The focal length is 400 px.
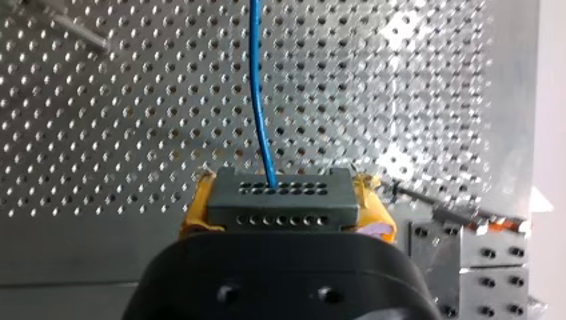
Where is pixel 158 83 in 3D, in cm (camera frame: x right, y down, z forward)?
(-12.1, -8.4, 38.6)

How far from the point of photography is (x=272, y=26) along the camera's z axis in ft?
1.256

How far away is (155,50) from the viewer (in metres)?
0.382

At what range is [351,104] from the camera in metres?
0.399

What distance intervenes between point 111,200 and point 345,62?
261 mm

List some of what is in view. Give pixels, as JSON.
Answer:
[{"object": "grey connector", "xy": [278, 200]}, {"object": "blue cable", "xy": [258, 100]}]

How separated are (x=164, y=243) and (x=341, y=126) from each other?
207 millimetres

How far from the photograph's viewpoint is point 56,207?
380 millimetres

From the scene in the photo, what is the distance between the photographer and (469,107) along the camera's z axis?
1.332 feet

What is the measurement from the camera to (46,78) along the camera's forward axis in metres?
0.380

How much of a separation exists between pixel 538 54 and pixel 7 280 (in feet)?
1.881

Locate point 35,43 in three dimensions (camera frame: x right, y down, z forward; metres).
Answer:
(-0.232, -0.119, 0.376)

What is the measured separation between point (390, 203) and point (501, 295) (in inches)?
6.09

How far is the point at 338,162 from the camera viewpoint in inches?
15.91

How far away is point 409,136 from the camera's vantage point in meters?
0.407
